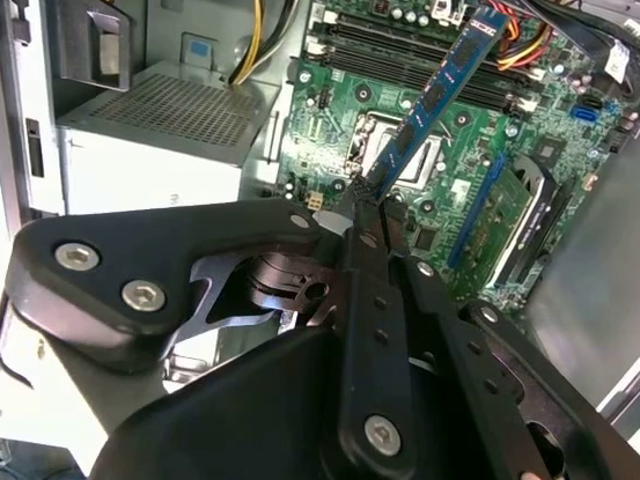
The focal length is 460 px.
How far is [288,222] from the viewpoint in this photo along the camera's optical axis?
114 millimetres

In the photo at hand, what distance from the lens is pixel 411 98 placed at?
0.326 m

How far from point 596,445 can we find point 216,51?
32.4 centimetres

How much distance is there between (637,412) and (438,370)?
0.238 meters

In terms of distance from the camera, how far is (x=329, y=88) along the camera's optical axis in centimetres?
32.6

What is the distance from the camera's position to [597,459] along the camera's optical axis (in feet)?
0.260

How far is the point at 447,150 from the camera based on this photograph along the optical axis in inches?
13.56

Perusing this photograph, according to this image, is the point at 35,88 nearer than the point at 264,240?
No

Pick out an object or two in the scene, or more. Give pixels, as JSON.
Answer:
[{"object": "ram", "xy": [429, 97]}]

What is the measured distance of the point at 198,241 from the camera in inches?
3.66

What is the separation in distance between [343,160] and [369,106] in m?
0.045

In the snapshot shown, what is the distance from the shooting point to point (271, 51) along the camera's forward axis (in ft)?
1.012

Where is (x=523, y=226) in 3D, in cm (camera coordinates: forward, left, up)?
(29.7, -13.4, 0.9)

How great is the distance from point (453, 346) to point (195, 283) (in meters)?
0.054

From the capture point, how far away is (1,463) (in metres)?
2.318

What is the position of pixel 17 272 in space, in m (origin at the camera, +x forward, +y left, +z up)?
(0.072, 0.047, -0.005)

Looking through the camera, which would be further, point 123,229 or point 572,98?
point 572,98

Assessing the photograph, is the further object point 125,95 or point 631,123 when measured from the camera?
point 631,123
